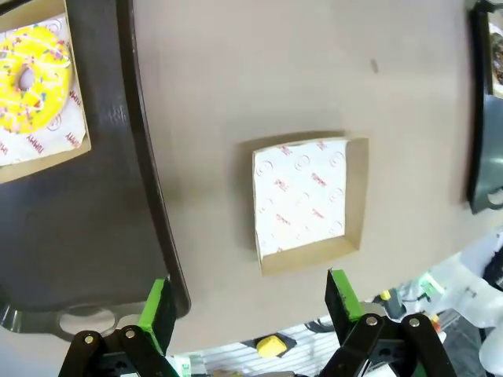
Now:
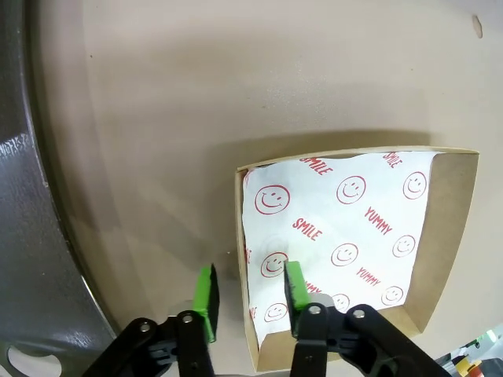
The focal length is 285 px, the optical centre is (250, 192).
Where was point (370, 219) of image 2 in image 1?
[314, 179]
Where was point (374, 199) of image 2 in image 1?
[315, 167]
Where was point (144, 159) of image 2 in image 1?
[199, 150]
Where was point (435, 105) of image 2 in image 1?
[345, 116]
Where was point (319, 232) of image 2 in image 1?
[287, 187]
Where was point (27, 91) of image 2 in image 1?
[128, 111]
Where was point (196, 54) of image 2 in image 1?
[227, 98]
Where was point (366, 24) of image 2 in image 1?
[307, 79]
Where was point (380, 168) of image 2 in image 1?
[315, 150]
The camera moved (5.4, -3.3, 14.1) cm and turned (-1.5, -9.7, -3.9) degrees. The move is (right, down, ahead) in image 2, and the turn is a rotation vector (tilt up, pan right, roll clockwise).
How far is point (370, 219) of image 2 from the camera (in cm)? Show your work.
Same point in image 1: (314, 179)
Lens distortion: too large to triangulate
Depth by eye ≈ 16.1 cm
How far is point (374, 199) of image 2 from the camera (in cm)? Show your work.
Same point in image 1: (315, 167)
Lens distortion: too large to triangulate
Depth by eye ≈ 15.6 cm
